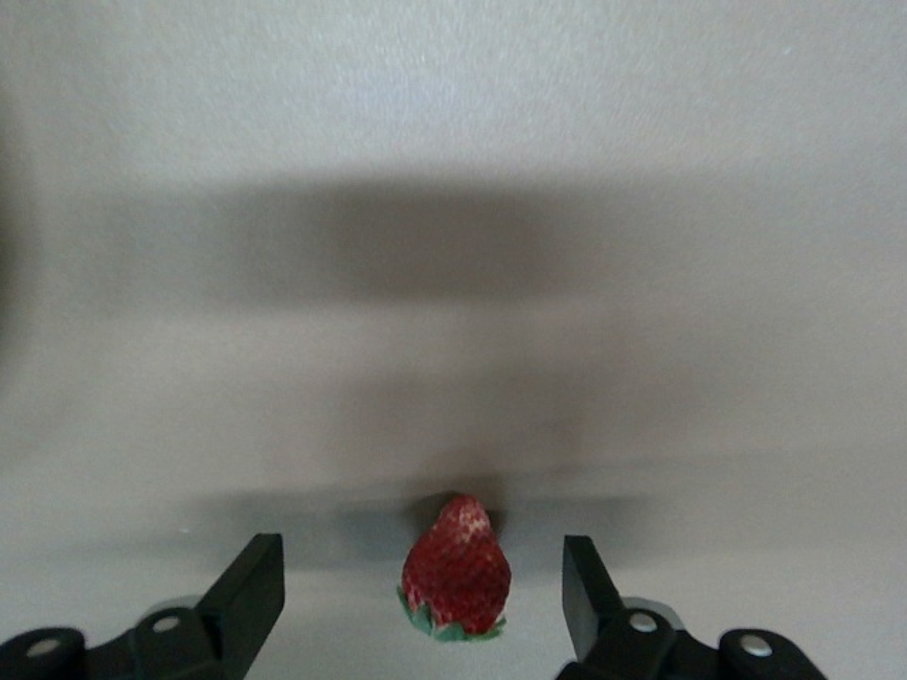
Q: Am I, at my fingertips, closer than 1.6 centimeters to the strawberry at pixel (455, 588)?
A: Nope.
